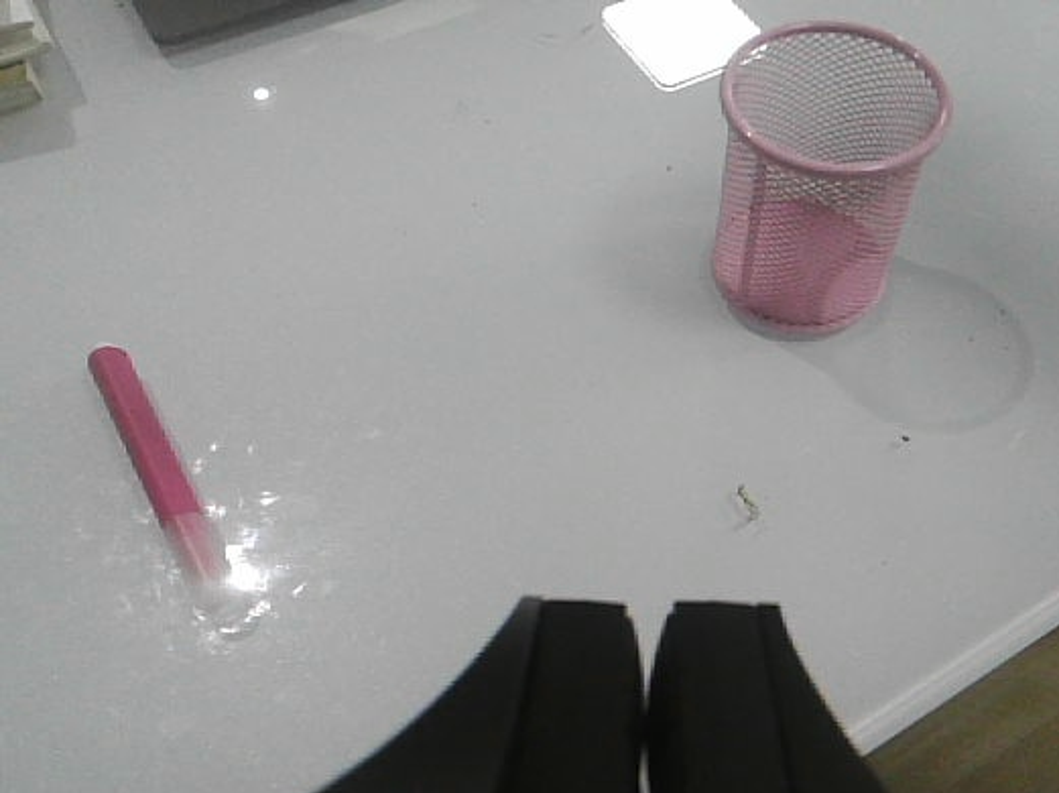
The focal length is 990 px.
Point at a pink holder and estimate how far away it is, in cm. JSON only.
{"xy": [834, 173], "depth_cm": 36.2}
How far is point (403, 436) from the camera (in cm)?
41.4
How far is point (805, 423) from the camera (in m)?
0.423
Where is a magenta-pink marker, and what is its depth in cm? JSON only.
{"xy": [155, 462], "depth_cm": 39.1}
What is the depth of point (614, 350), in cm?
44.1
